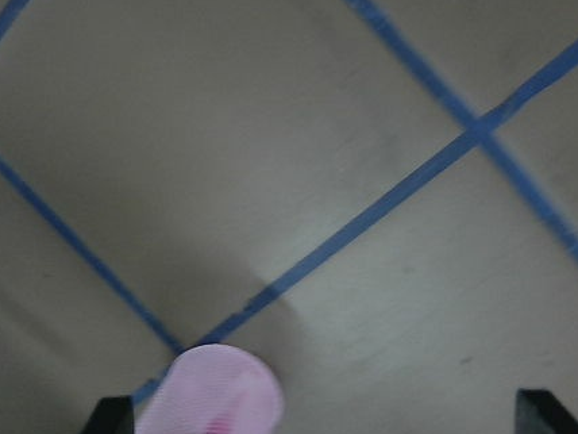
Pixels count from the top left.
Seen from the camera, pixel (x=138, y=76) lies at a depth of 372 mm.
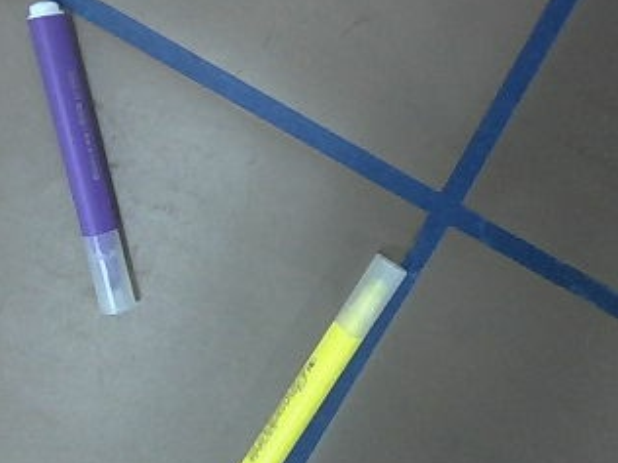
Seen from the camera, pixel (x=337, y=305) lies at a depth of 399 mm.
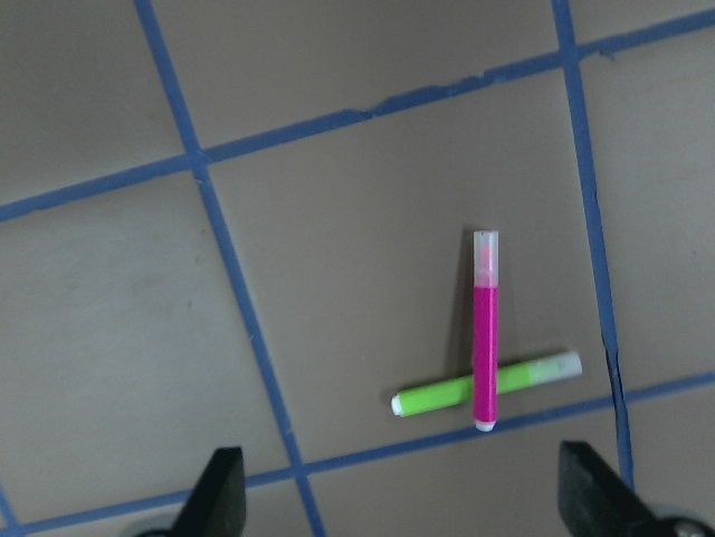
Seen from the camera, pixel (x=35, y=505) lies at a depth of 408 mm.
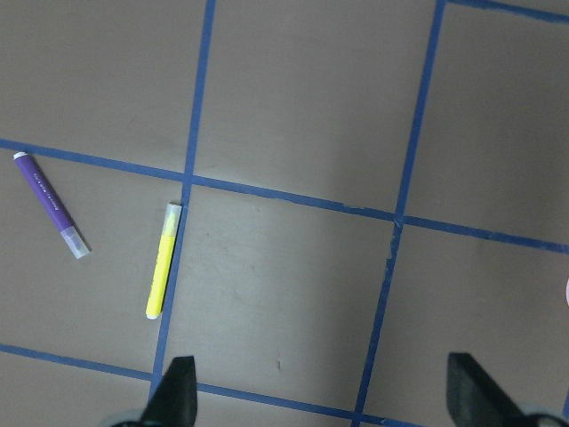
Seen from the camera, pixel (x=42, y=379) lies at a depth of 491 mm.
